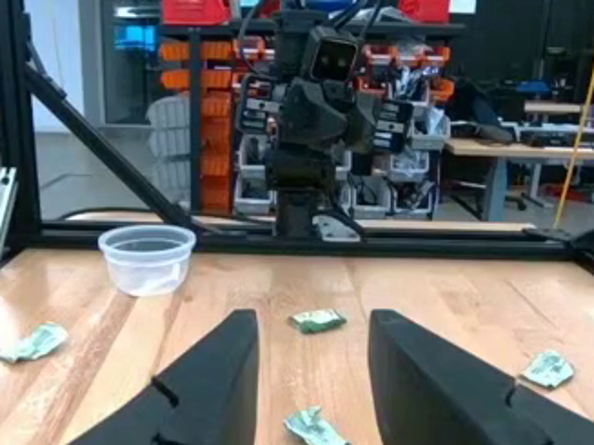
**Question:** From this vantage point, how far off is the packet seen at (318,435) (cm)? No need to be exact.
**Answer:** 39

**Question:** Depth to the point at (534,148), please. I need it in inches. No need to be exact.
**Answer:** 92

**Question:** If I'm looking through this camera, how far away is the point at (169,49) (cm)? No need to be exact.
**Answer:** 265

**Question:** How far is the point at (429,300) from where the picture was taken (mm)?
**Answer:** 642

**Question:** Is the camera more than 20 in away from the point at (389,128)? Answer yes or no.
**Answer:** yes

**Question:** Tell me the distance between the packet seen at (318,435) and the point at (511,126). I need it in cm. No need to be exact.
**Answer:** 237

